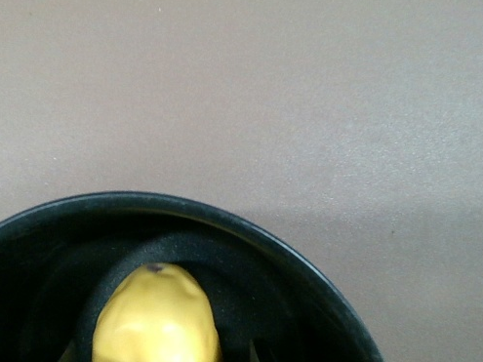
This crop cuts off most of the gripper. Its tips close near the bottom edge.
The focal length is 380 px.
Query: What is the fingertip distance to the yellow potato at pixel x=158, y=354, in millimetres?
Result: Around 26 millimetres
